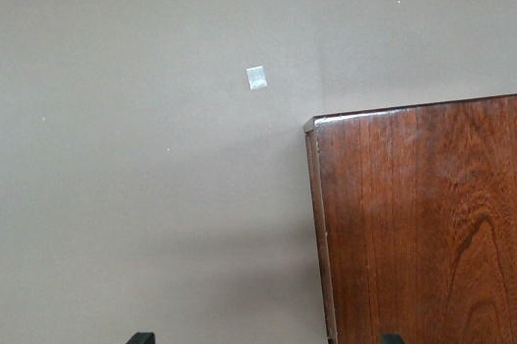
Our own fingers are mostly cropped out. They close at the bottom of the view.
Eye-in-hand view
Relative to the gripper, the block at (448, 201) is on the right.
Measured from the camera, the block is 368mm away.
The up/down move of the end effector in its own frame that lines it up with the block is 41mm up.
